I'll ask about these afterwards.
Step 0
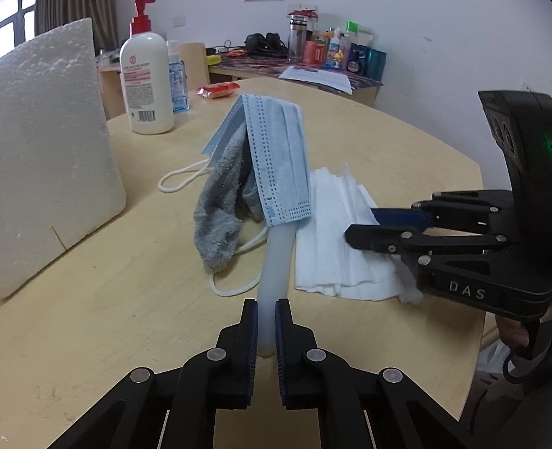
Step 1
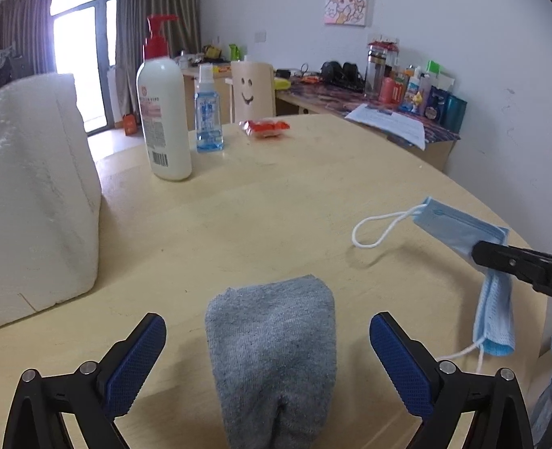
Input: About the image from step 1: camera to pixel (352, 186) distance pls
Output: Approximately 29.4 centimetres.
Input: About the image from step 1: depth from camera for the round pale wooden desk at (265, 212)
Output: Approximately 24.0 centimetres.
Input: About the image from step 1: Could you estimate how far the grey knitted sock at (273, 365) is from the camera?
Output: Approximately 9.9 centimetres.
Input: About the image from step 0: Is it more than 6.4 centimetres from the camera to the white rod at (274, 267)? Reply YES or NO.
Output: YES.
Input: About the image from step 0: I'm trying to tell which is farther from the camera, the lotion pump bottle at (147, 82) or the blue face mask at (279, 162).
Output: The lotion pump bottle.
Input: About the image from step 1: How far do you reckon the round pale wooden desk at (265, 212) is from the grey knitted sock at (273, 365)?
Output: Approximately 16.0 centimetres.
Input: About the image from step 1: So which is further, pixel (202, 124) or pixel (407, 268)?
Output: Pixel (202, 124).
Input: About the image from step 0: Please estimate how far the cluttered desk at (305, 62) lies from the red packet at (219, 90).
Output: Approximately 74.7 centimetres.
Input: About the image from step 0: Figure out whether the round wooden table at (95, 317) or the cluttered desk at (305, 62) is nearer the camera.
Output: The round wooden table.
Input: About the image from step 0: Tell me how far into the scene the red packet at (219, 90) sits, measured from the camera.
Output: Approximately 40.5 centimetres.
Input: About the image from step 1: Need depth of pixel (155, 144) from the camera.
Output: Approximately 24.5 centimetres.
